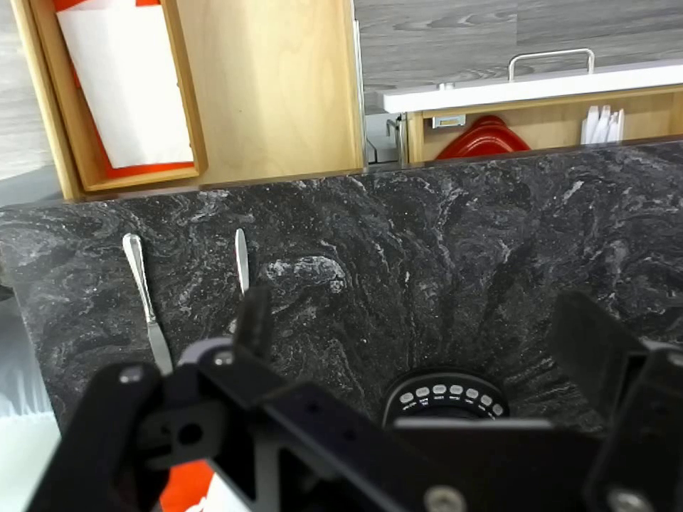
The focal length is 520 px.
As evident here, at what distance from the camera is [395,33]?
1372mm

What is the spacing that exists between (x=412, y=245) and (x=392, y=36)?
94.6 cm

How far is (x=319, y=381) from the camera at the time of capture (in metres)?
0.67

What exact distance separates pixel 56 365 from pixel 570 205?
650 mm

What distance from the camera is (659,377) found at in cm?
11.0

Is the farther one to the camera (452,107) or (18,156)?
(18,156)

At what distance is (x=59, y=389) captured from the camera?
0.65 meters

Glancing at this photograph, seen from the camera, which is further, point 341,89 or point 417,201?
point 341,89

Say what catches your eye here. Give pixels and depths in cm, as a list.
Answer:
- knife (144, 296): 61.0 cm

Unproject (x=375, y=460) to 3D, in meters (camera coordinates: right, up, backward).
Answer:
(0.005, -0.030, -0.078)

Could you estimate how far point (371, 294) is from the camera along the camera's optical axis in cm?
63.4

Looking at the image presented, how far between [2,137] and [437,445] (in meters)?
1.61

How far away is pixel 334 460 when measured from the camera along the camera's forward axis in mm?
79

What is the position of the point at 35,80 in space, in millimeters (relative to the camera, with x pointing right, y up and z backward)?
(-360, 208, -599)

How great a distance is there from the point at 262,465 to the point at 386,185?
51.1 cm

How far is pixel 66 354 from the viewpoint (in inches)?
24.99

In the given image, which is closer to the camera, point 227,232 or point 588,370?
point 588,370

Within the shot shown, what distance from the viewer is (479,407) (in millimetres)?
664
